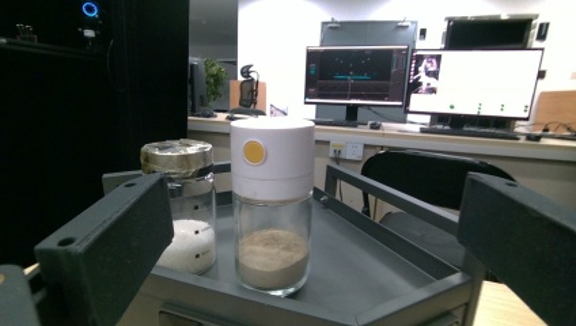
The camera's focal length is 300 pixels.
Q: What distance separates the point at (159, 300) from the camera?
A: 20 cm
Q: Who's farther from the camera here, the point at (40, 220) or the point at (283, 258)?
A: the point at (40, 220)
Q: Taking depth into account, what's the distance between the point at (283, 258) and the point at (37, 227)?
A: 154 cm
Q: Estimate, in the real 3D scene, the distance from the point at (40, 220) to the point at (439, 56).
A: 214 cm
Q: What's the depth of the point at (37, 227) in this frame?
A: 128 cm
